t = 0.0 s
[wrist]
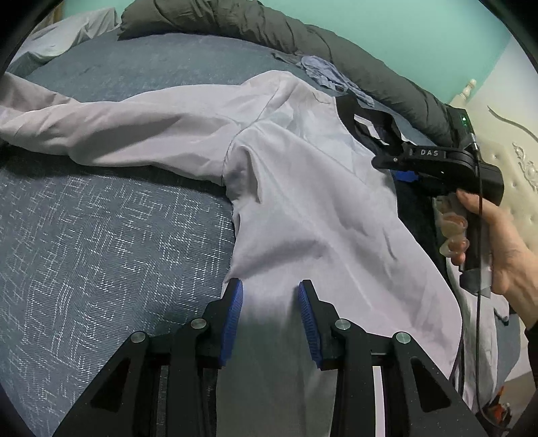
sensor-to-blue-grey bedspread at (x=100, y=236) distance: 10.4 cm
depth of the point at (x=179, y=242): 12.5 cm
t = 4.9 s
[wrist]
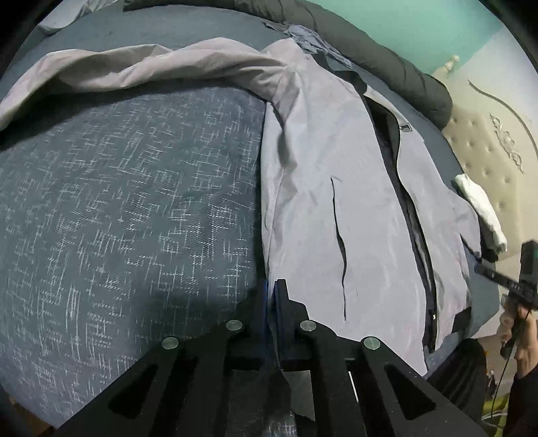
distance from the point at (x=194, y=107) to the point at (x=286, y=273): 20.7 cm
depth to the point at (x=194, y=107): 20.0 cm
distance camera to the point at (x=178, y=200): 15.7 cm
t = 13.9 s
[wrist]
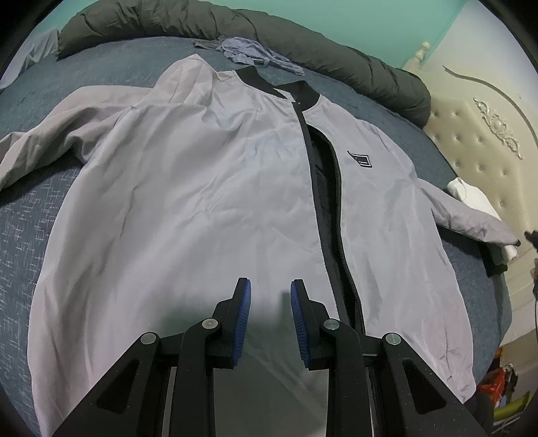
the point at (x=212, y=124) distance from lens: 19.8 cm
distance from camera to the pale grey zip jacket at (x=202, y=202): 16.1 cm
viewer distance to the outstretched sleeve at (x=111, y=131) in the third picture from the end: 10.9 cm
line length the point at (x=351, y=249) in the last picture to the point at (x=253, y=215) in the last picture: 10.5 cm
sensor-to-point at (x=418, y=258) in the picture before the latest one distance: 26.2 cm
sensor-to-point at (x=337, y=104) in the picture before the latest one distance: 31.9 cm
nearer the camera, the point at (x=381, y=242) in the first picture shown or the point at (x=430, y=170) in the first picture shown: the point at (x=381, y=242) in the first picture shown
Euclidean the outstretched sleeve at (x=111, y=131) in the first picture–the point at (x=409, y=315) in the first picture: 28.9 cm
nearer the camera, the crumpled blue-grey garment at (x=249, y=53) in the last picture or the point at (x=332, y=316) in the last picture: the point at (x=332, y=316) in the last picture
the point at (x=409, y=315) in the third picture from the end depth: 14.5 cm
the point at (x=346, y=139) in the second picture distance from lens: 28.5 cm
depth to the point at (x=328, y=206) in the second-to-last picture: 20.1 cm
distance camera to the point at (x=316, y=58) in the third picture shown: 58.1 cm
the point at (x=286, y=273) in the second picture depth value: 15.2 cm
